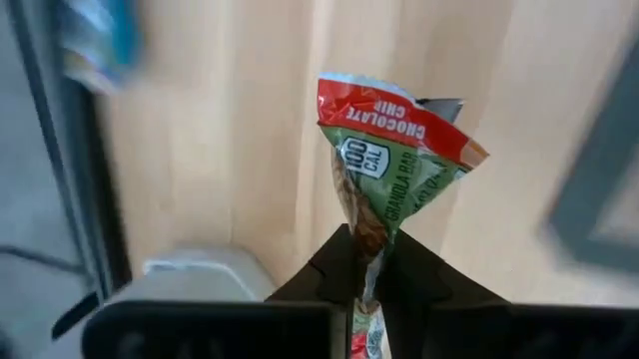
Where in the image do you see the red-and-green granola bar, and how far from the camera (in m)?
(392, 159), 0.076 m

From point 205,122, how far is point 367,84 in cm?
14.5

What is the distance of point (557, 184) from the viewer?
0.162m

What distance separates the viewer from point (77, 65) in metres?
0.181

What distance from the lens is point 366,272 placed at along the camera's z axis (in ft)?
0.274

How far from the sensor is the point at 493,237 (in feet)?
0.594

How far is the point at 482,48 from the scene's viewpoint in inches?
5.81

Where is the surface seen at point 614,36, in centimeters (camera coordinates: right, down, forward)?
(12.3, -6.2, 13.5)

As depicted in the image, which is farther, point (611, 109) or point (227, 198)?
point (227, 198)

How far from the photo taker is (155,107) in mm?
198

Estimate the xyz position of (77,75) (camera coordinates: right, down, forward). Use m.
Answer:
(-0.146, -0.064, 0.190)

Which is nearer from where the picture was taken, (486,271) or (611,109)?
(611,109)

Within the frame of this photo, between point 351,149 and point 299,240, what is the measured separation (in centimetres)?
14.4

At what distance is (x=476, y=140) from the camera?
0.163 meters

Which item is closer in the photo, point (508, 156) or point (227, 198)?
point (508, 156)

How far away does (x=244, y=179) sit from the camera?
0.203m

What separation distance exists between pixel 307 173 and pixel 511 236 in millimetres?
121

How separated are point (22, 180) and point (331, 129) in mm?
270
